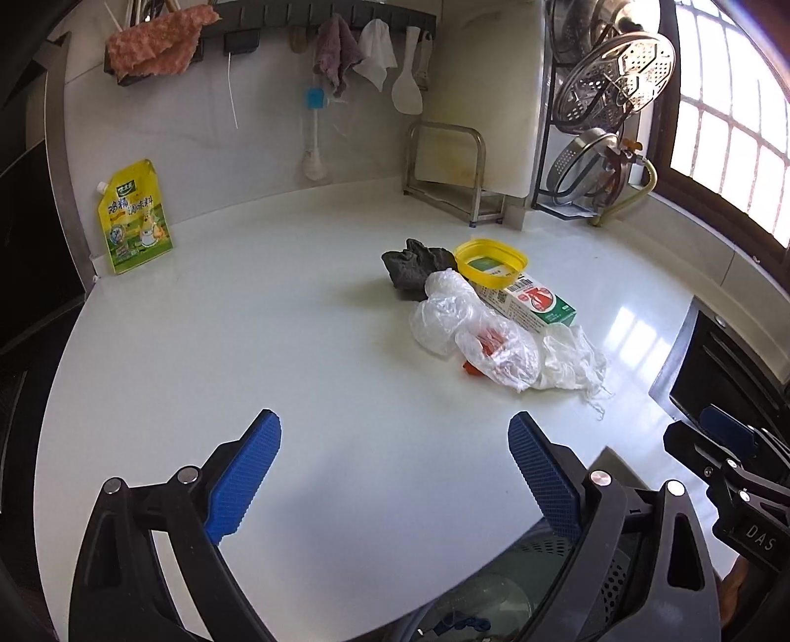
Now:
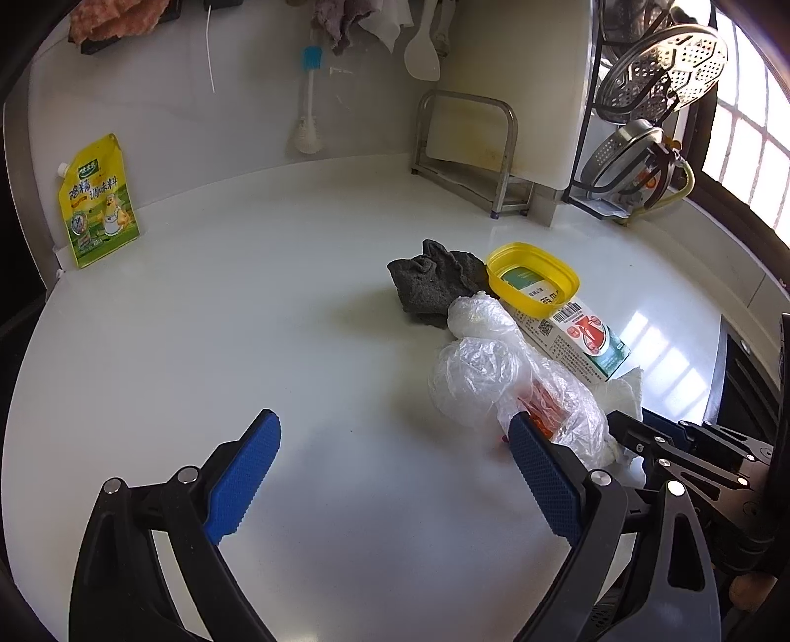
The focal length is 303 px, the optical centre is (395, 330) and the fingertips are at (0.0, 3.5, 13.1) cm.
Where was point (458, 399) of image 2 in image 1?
[430, 329]
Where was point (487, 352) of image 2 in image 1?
[450, 301]
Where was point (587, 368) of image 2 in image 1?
[535, 322]
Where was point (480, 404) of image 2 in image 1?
[444, 332]
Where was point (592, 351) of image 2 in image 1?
[539, 309]
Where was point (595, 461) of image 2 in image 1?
[533, 380]
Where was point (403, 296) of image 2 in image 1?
[393, 276]
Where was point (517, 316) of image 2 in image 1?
[481, 291]
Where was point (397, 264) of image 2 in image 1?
[388, 255]
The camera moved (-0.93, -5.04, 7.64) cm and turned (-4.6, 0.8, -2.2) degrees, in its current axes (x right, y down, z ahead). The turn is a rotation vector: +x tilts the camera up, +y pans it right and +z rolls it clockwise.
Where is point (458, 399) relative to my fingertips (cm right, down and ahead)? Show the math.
In image 1: (430, 329)
Lens distortion: small
Without the rotation = (430, 329) rotated by (4.6, -0.8, 2.2) degrees = (426, 306)
Parallax in y = 306 − 399 = -93 px
Pixels from centre = 306 − 330 = -24 px
Depth = (focal length × move down − pixels from centre × move ahead) ÷ parallax = (303 × (-5.04) − (-24) × 7.64) ÷ (-93) = (-1527.12 − (-183.36)) ÷ (-93) = -1343.76 ÷ (-93) = 14.4 cm
Right of the camera ≈ 3.2 cm
Down from the camera ≈ 3.4 cm
From the fingertips = (right, down, depth) − fingertips = (3.2, 3.4, 14.4) − (0.0, 3.5, 13.1) = (3.2, -0.1, 1.3) cm
Between the fingers? maybe
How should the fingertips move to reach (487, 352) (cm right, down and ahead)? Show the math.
In image 1: (450, 301)
Lens distortion: small
Without the rotation = (450, 301) rotated by (4.6, -0.8, 2.2) degrees = (448, 278)
Parallax in y = 278 − 352 = -74 px
Pixels from centre = 278 − 330 = -52 px
Depth = (focal length × move down − pixels from centre × move ahead) ÷ parallax = (303 × (-5.04) − (-52) × 7.64) ÷ (-74) = (-1527.12 − (-397.28)) ÷ (-74) = -1129.84 ÷ (-74) = 15.3 cm
Right of the camera ≈ 4.8 cm
Down from the camera ≈ 1.2 cm
From the fingertips = (right, down, depth) − fingertips = (4.8, 1.2, 15.3) − (0.0, 3.5, 13.1) = (4.8, -2.3, 2.2) cm
Between the fingers? no
